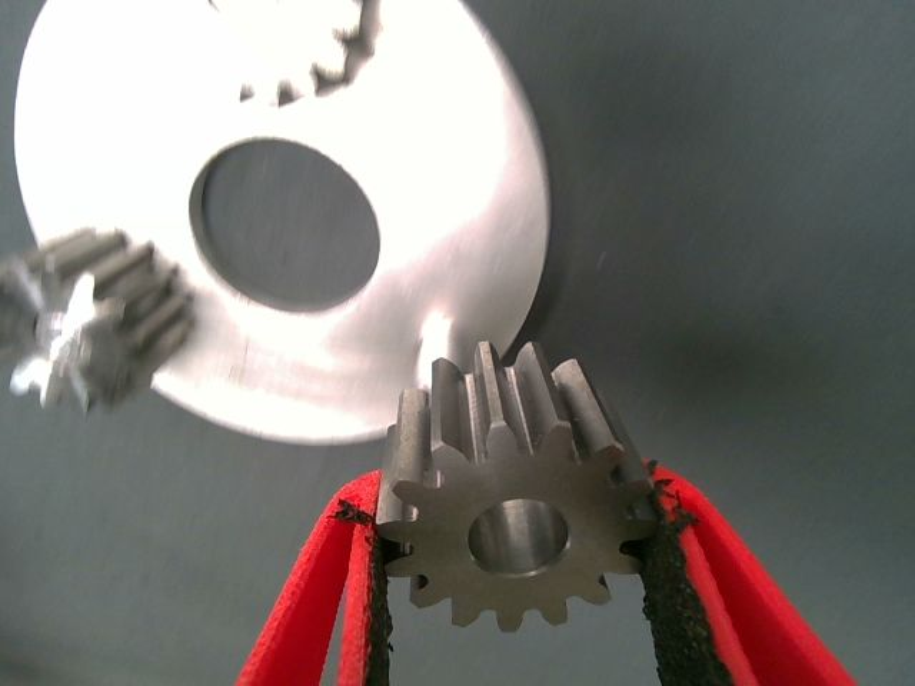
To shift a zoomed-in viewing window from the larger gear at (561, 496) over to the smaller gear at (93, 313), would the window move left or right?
left
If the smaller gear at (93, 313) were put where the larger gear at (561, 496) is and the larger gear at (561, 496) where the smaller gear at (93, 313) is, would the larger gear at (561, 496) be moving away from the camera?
yes
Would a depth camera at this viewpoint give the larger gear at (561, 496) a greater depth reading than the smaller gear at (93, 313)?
no
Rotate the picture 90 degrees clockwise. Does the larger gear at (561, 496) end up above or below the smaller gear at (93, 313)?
below
